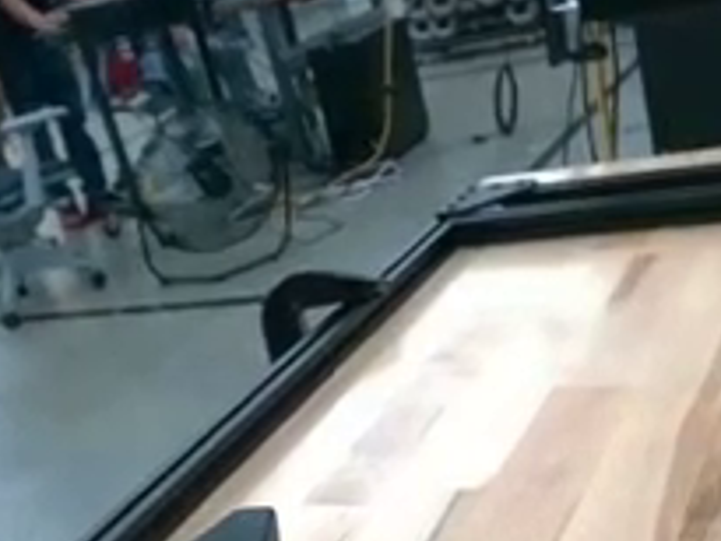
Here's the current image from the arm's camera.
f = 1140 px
Q1. Give the depth of point (603, 433) relative to the camera. (in meters) Just the number.
A1. 0.505

Q2. point (423, 261) or point (318, 416) nearer to camera
A2. point (318, 416)

Q3. Compute the norm of the vector from point (96, 317) to point (72, 110). (in meters) Just the number.
A3. 0.778

Q4. Which is farther out, point (388, 346) or point (198, 40)?
A4. point (198, 40)

Q5. Is point (96, 317) less than 8 meters out from the lens? (Y/N)
A5. Y

